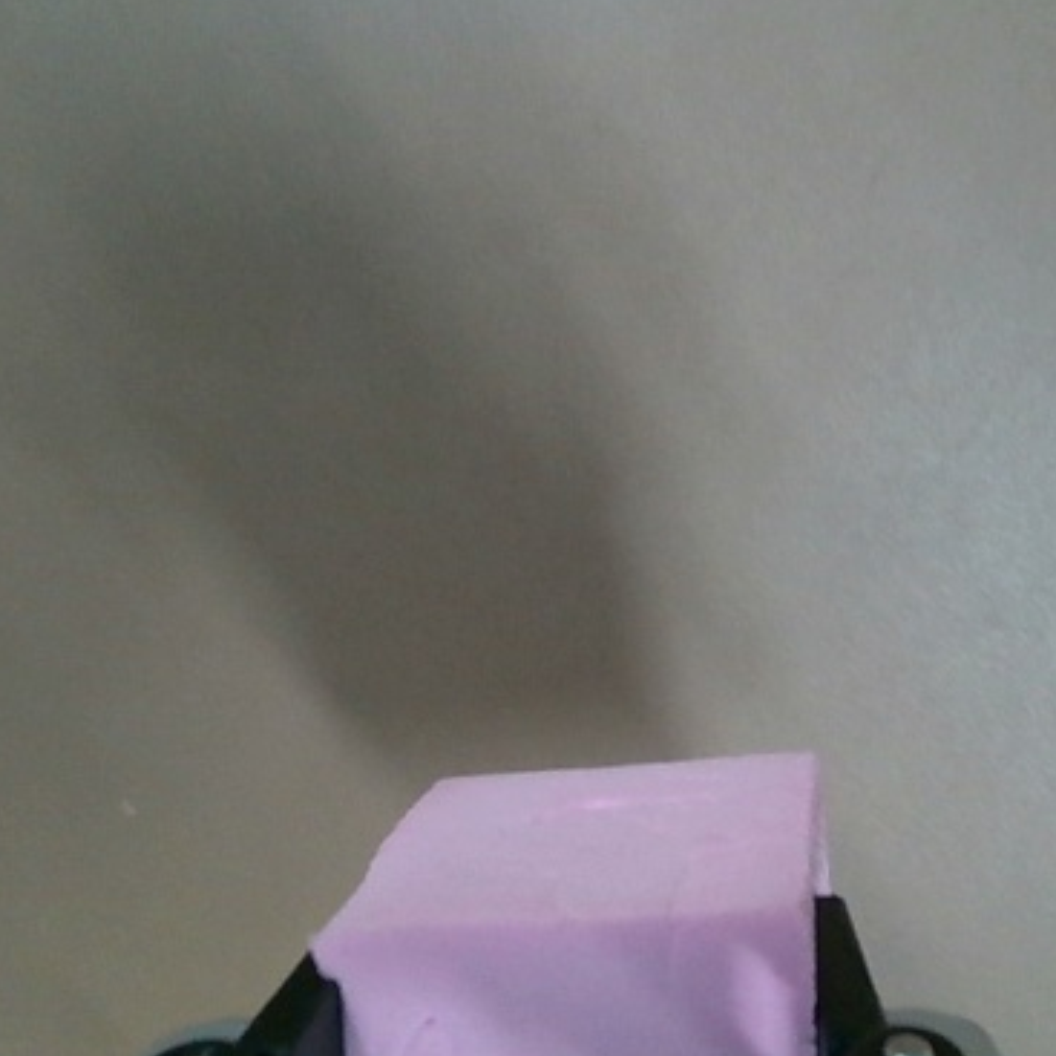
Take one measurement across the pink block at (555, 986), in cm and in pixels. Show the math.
True span: about 5.6 cm
Endpoints: (340, 986), (812, 986)
Span in pixels = 812 - 340 = 472 px
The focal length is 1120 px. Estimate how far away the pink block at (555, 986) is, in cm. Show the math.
Depth = focal length * true span / span in pixels = 1120 * 5.6 / 472 = 13.3 cm
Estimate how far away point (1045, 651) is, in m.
0.26
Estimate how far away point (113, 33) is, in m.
0.24
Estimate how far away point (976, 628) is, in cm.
26.1
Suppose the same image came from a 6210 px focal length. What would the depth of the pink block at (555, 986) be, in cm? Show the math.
Depth = focal length * true span / span in pixels = 6210 * 5.6 / 472 = 73.7 cm
